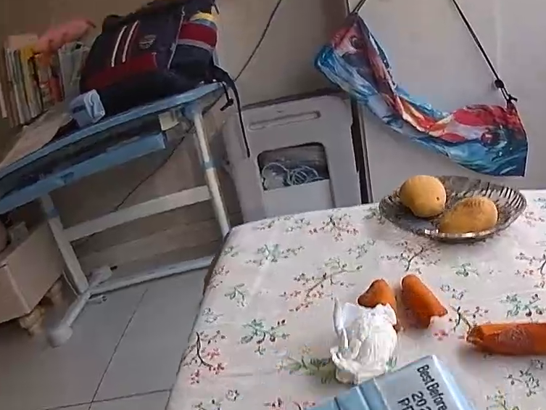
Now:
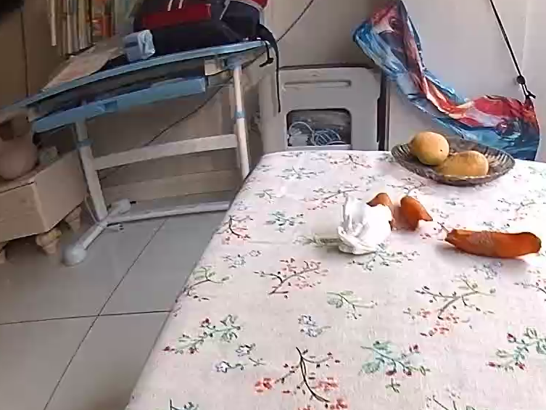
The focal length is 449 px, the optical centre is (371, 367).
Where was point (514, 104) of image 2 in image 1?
[496, 111]
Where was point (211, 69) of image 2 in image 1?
[167, 122]
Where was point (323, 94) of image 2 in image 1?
[292, 130]
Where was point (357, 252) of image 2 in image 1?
[360, 381]
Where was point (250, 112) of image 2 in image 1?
[218, 160]
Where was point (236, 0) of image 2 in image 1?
[182, 43]
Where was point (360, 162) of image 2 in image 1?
[345, 227]
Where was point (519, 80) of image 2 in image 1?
[497, 84]
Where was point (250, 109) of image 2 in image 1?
[218, 157]
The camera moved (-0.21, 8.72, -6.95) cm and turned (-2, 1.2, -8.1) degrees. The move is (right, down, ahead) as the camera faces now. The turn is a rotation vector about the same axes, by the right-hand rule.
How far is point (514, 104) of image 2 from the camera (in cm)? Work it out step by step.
In image 1: (496, 111)
Lens distortion: too large to triangulate
Depth ≈ 110.8 cm
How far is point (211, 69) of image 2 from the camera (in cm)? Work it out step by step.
In image 1: (167, 122)
Lens distortion: too large to triangulate
Depth ≈ 86.9 cm
